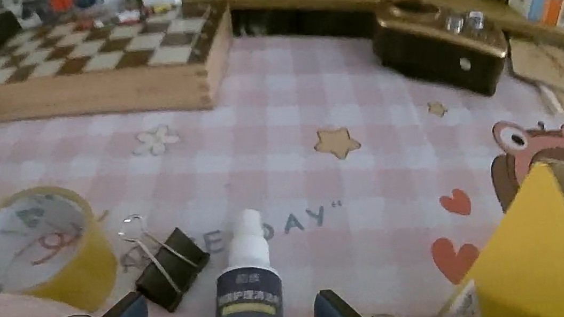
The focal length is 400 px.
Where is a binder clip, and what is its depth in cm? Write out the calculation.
Location: (178, 262)
Endpoints: (135, 286), (171, 232)
Size in pixels = sqrt((171 - 135)**2 + (286 - 232)**2) = 65 px
Actual size ~ 3.7 cm
Depth = focal length * actual size / size in pixels = 400 * 3.7 / 65 = 22.8 cm
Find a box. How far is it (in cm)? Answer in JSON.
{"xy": [534, 6], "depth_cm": 36.0}
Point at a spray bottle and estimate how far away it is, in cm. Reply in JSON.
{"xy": [249, 302], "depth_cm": 18.4}
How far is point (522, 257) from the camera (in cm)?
11.7
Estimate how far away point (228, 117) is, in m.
0.329
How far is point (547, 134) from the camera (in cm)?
28.7
